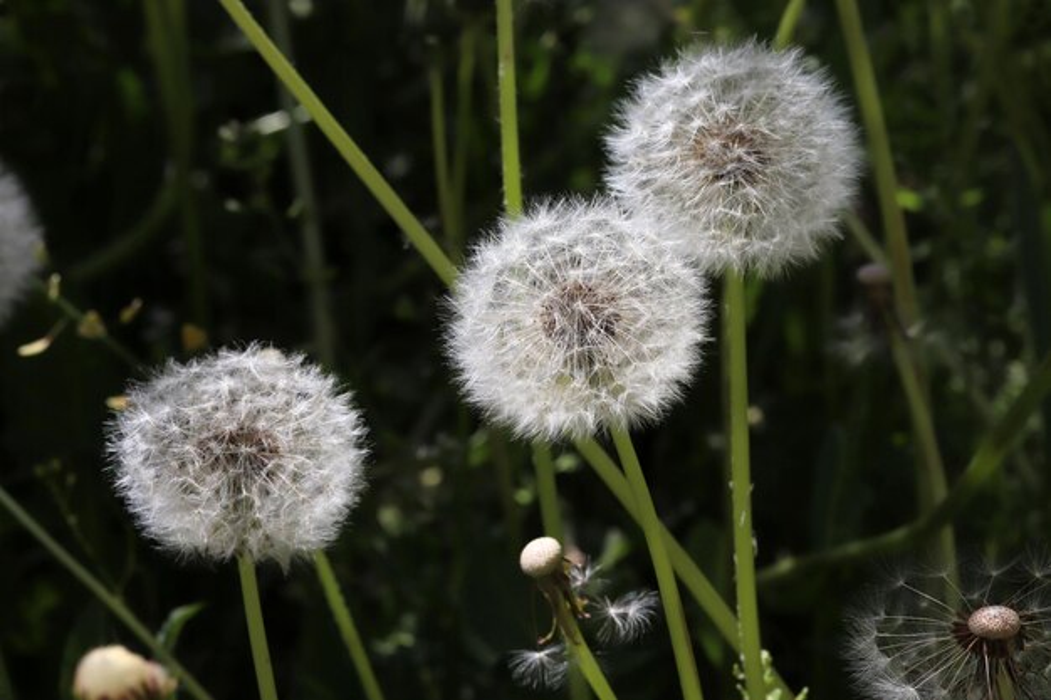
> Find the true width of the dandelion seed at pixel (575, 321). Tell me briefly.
4.5 cm
